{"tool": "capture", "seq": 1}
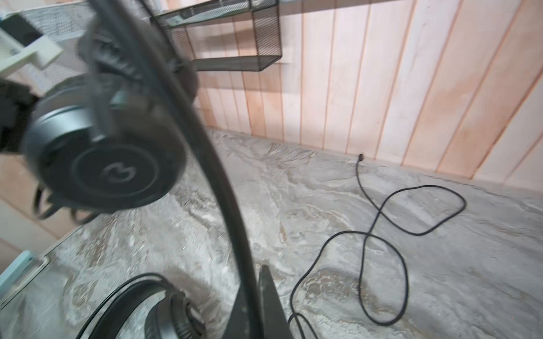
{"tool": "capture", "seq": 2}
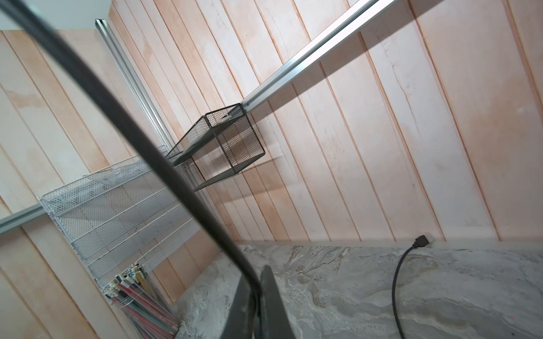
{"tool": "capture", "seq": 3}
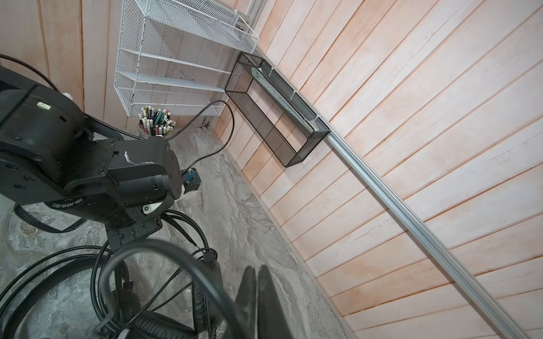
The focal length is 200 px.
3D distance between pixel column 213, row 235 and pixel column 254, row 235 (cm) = 15
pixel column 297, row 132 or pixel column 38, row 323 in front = pixel column 38, row 323
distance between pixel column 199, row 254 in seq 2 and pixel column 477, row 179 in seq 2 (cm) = 81
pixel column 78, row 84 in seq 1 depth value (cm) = 11
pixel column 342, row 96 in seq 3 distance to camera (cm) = 59
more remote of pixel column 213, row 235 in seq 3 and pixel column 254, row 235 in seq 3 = pixel column 254, row 235 in seq 3
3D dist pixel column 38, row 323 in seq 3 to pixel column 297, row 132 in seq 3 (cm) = 72
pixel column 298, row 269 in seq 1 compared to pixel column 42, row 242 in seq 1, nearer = pixel column 298, row 269 in seq 1
